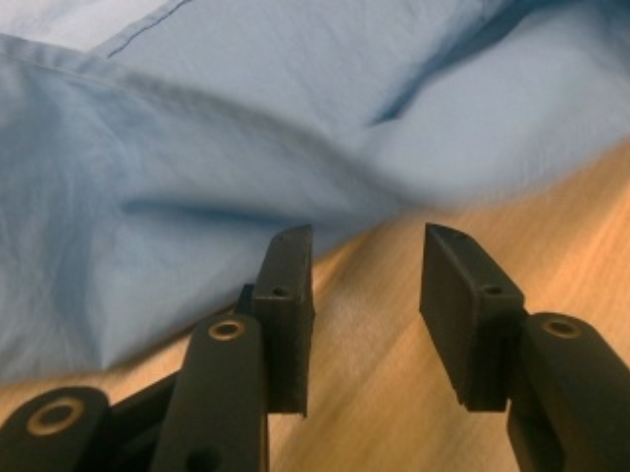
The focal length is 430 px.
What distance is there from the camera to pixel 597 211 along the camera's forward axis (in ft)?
0.429

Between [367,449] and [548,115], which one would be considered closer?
[367,449]

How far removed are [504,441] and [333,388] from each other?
0.149 ft

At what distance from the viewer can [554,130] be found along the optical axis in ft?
0.417

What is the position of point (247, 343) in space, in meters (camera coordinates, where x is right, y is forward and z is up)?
(-0.011, 0.068, -0.017)

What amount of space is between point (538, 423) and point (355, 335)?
0.058m

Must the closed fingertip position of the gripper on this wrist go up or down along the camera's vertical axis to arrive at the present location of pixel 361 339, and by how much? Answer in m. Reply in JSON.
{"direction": "down", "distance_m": 0.022}

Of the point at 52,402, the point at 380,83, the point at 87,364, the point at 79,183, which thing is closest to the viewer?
the point at 52,402

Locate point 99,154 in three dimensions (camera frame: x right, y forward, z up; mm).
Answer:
(-62, 124, 24)

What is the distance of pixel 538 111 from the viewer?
130 millimetres

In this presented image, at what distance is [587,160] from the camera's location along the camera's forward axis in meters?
0.128

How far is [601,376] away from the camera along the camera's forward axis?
5.8 cm

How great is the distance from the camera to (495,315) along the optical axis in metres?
0.072

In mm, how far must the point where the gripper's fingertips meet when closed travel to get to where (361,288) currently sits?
15

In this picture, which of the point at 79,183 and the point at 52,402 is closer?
the point at 52,402

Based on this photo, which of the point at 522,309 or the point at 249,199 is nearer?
the point at 522,309

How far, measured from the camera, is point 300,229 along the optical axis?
10.3 cm

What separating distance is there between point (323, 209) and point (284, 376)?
51 mm

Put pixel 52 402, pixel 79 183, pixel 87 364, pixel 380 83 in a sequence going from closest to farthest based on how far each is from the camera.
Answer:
pixel 52 402, pixel 87 364, pixel 79 183, pixel 380 83

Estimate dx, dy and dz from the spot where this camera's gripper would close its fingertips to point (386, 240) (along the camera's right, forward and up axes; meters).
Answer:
(0.007, 0.008, 0.005)

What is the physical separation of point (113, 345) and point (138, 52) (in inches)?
4.49

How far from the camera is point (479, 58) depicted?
150 millimetres

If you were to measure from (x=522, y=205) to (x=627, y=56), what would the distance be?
7.0 centimetres

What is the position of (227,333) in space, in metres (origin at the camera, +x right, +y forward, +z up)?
(-0.015, 0.071, -0.016)

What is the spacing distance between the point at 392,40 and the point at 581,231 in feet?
0.295

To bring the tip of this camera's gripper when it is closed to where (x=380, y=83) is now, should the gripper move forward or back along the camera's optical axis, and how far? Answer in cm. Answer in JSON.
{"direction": "forward", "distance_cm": 2.9}

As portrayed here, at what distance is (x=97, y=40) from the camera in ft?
0.543
